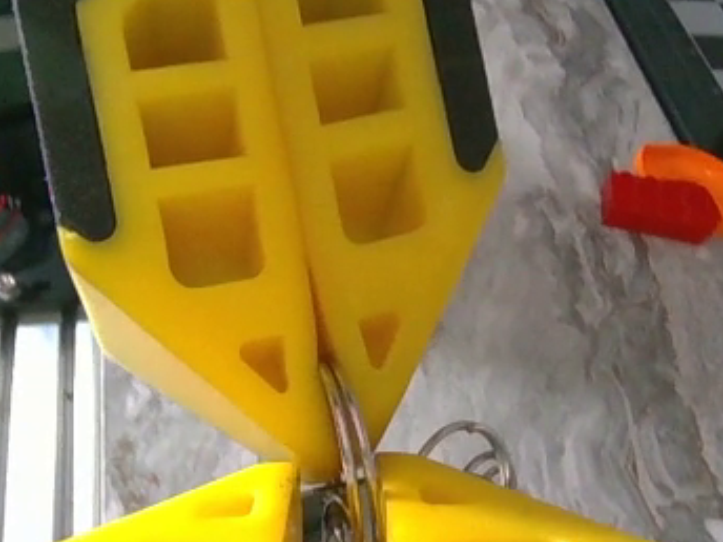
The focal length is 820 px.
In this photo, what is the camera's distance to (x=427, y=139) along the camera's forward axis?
0.307 ft

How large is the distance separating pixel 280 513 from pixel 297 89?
4.4cm

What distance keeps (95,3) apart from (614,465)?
1.307 feet

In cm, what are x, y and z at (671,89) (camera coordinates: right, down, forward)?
(22.2, -13.0, 58.5)

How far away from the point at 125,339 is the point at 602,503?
36.8cm

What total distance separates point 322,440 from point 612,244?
45.3cm

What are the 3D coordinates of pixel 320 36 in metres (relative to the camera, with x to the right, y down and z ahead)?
(-0.005, -0.026, 0.091)

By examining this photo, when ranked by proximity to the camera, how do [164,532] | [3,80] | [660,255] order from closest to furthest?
[164,532], [3,80], [660,255]

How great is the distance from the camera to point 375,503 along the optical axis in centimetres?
8.8

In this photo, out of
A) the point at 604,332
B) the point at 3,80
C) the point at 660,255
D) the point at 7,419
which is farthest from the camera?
the point at 660,255

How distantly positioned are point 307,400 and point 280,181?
0.02m

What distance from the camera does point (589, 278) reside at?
0.50 metres

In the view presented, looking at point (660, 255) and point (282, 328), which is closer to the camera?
point (282, 328)

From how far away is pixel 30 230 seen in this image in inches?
17.73

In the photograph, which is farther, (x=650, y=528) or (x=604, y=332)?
(x=604, y=332)

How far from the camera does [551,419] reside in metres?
0.44

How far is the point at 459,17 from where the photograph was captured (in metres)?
0.10

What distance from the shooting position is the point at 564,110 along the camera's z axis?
0.58m

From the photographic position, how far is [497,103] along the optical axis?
1.884 feet

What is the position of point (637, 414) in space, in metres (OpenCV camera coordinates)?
(0.146, 0.075, 0.448)

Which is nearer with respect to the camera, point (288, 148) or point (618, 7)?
point (288, 148)

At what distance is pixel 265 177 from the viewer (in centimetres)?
8.9

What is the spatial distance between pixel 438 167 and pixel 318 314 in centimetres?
2.2
